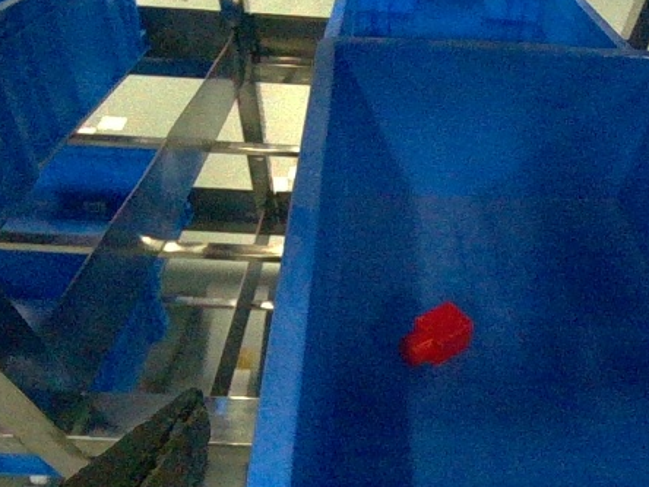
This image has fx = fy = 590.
distance from camera to the red block near [439, 331]	467 mm
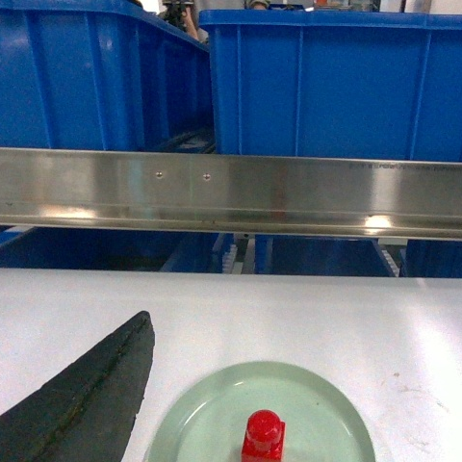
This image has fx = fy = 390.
distance from camera to the pale green plate near [204, 423]	348 mm
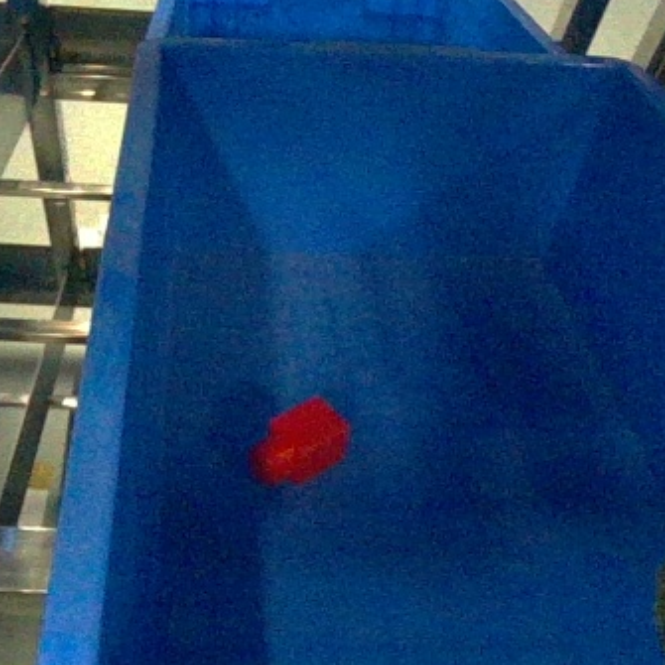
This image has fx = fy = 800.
distance from camera to the red block near [300, 441]	464 mm
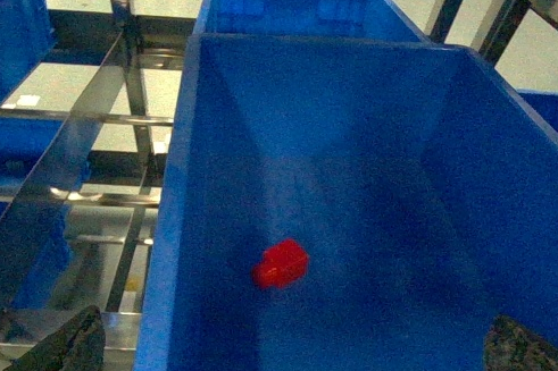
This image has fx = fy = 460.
distance from camera to the red block near [281, 266]	464 mm
